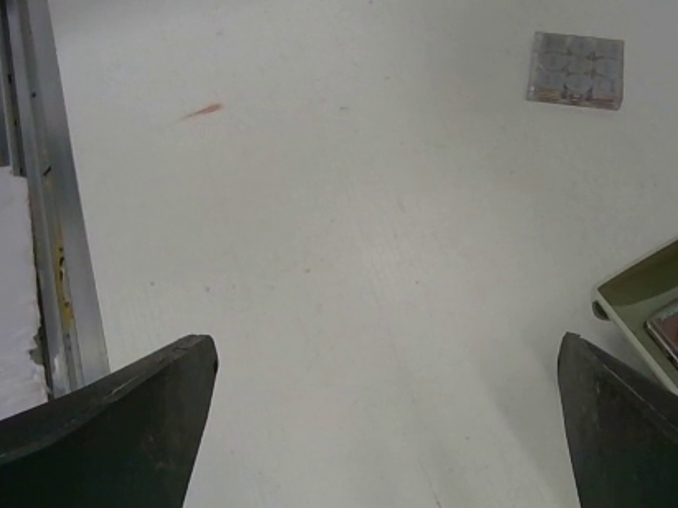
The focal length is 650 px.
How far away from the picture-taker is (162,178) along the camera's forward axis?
48.8 centimetres

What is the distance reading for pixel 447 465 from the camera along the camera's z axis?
1.140 feet

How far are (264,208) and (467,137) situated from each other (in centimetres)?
15.5

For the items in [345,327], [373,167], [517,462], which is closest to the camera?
[517,462]

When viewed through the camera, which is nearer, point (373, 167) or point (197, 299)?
point (197, 299)

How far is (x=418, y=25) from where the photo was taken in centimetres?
54.2

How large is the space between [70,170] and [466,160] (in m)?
0.295

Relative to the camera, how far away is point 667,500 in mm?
83

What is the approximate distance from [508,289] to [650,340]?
3.85 inches

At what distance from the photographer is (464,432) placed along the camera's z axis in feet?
1.167

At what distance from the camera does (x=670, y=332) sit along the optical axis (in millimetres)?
319

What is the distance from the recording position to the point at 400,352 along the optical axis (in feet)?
1.273

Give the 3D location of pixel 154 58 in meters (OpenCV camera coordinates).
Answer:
(-0.151, -0.161, 0.559)

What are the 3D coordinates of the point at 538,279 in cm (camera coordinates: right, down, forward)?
(12.7, 1.6, 40.1)

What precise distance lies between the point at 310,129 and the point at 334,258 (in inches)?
4.58

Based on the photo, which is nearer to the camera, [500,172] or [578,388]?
[578,388]

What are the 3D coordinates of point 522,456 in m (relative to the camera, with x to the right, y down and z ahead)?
(0.101, 0.112, 0.344)

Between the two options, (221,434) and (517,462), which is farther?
(221,434)

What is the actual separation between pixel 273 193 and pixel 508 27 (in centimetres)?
24.4

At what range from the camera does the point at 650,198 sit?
0.421 metres

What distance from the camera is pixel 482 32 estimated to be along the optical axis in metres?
0.529

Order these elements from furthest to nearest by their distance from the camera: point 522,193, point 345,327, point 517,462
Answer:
point 522,193 → point 345,327 → point 517,462

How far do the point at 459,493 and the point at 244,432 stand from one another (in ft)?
0.415
